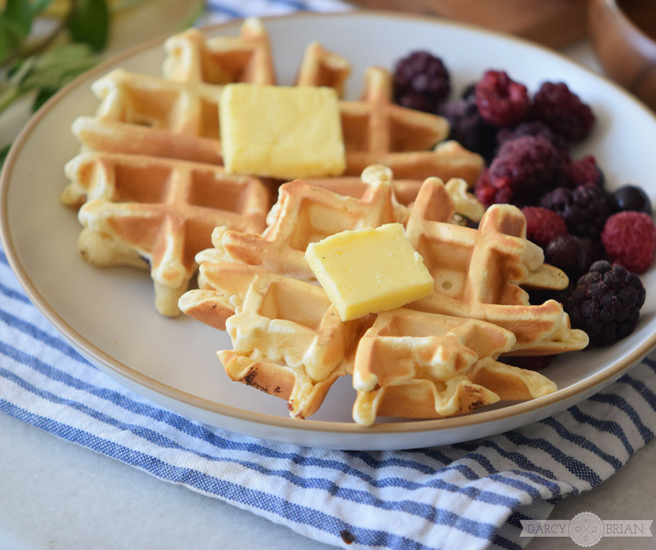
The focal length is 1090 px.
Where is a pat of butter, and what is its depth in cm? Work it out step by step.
Location: (369, 269)
Edges: (308, 262), (432, 278)
Span in the image = sqrt((432 - 308)^2 + (278 - 262)^2) = 125 px
Physical span ≈ 3.1 cm
Distance from the camera = focal length * physical span / span in the image = 1090 * 3.1 / 125 = 27.0 cm
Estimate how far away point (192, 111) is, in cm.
33.5
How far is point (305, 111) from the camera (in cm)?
32.6
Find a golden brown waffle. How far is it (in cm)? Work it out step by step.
Location: (248, 61)
Edges: (92, 88), (480, 155)
Span in the image = sqrt((480 - 92)^2 + (155 - 88)^2) = 394 px
Physical span ≈ 12.4 cm
Distance from the camera = focal length * physical span / span in the image = 1090 * 12.4 / 394 = 34.3 cm
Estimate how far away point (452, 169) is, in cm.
33.2
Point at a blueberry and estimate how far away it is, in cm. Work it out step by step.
Location: (631, 199)
Edges: (610, 197), (650, 202)
Span in the image = sqrt((650 - 610)^2 + (202 - 197)^2) = 40 px
Physical span ≈ 1.2 cm
Distance from the camera = focal length * physical span / span in the image = 1090 * 1.2 / 40 = 32.7 cm
